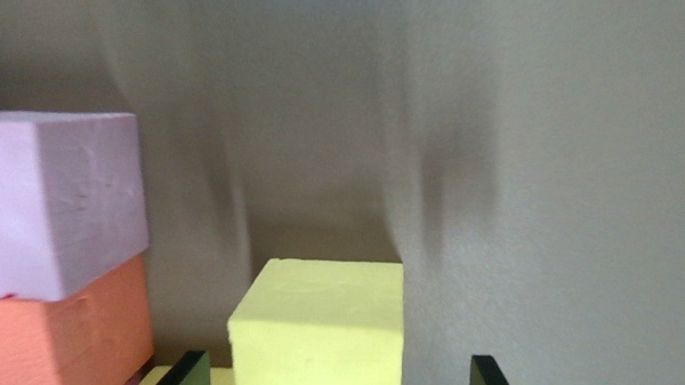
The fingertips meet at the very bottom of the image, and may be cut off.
**sideways + vertical offset from gripper axis to the yellow block @ (315, 330)
Report lengths in inches. Number only. Use signs: + is left and down.**
[0.3, -0.9]

**what in-plane offset gets the end effector aligned with the light pink block @ (72, 199) in the wrist cam view
Report lengths in inches. Number only. Count left and down as positive.**
[3.8, -2.6]

**If I'm looking through this camera, how far away is the yellow block @ (315, 330), in inches? Number only.**
5.8

